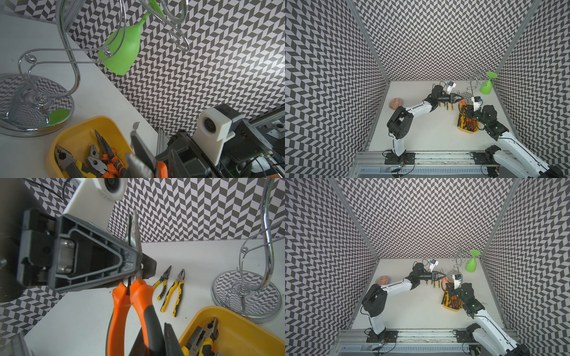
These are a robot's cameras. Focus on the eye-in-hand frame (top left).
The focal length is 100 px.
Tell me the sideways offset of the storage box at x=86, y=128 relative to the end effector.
7.3 in left
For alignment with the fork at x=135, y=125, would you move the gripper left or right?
left
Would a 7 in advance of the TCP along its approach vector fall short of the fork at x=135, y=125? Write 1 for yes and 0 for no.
1
